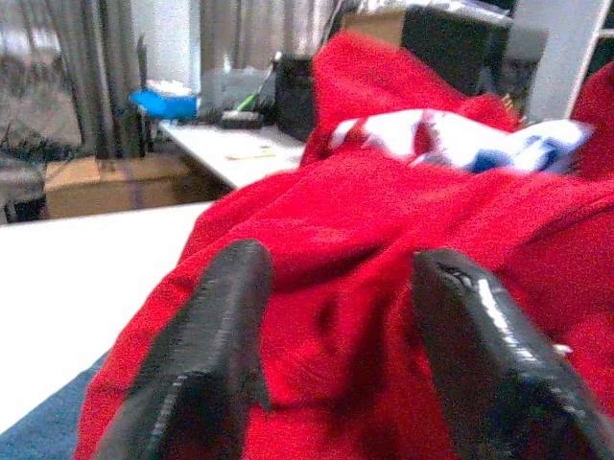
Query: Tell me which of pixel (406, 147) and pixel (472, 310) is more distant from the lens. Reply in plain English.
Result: Between pixel (406, 147) and pixel (472, 310), the object deeper in the scene is pixel (406, 147).
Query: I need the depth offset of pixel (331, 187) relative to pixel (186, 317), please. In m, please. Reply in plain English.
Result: Depth-wise, pixel (331, 187) exceeds pixel (186, 317) by 0.084 metres.
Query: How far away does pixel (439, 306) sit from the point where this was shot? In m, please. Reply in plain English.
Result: Measured from the camera, pixel (439, 306) is 0.080 metres away.
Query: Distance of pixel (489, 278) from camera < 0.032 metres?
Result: no
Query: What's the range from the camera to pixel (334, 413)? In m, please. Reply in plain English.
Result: Pixel (334, 413) is at a depth of 0.105 metres.
